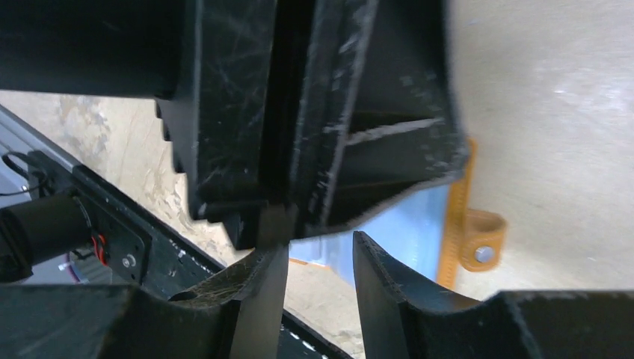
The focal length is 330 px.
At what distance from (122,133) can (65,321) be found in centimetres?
32.3

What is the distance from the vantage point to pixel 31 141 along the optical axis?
375 mm

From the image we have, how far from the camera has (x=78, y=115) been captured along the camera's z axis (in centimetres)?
32.6

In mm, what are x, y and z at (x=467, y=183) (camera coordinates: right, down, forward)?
(80, 0, 179)

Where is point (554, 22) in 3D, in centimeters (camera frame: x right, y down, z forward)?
(10.5, -7.3, 14.5)

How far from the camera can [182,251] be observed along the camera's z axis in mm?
305

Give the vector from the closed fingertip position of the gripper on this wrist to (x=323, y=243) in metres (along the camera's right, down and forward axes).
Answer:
(0.002, 0.016, 0.081)

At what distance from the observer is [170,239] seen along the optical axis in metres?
0.310

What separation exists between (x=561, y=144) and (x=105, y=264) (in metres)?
0.429

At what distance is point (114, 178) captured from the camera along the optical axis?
1.077ft

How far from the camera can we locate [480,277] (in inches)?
7.51

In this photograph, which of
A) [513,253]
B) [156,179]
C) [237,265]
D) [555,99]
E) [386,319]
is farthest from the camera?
[156,179]

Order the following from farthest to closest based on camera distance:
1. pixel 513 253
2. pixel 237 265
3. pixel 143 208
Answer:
pixel 143 208 → pixel 513 253 → pixel 237 265

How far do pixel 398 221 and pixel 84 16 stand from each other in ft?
0.578

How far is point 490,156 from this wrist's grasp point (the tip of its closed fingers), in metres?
0.102

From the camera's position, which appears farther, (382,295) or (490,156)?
(490,156)

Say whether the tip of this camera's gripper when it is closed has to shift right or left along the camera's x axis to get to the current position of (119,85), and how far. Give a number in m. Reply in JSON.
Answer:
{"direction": "left", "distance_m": 0.033}

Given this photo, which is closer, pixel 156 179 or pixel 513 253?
pixel 513 253

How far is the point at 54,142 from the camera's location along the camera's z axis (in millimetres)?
361

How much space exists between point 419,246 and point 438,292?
12.0cm

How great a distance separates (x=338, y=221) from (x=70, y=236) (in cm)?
36.2

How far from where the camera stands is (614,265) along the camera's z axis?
160 millimetres

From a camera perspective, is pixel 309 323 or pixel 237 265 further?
pixel 309 323

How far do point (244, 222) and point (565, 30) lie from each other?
0.170 metres

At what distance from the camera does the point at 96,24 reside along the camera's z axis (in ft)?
0.149

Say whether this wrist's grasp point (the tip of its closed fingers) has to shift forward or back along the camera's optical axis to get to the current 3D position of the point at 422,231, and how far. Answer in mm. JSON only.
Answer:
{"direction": "forward", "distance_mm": 42}

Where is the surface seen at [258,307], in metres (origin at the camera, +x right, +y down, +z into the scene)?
(-0.016, 0.031, 0.082)
